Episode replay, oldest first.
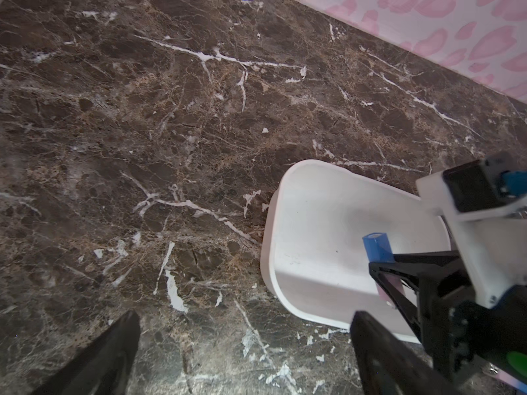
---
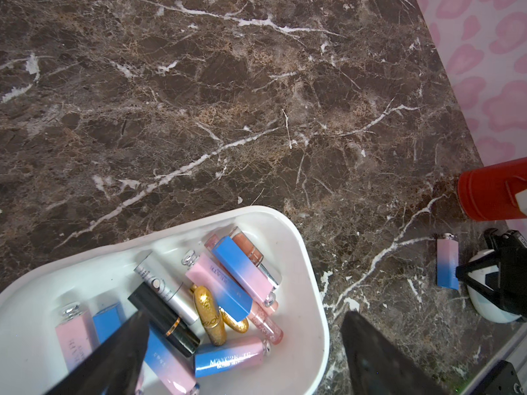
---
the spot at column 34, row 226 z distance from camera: 19 cm.
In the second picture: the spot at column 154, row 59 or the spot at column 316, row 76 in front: The spot at column 154, row 59.
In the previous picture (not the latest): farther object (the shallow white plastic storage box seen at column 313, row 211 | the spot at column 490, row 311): The shallow white plastic storage box seen at column 313, row 211.
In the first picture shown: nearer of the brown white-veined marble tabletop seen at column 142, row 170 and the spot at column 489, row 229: The spot at column 489, row 229.
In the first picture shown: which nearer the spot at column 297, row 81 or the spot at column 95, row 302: The spot at column 95, row 302.
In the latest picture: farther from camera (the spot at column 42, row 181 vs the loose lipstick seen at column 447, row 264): The loose lipstick seen at column 447, row 264.
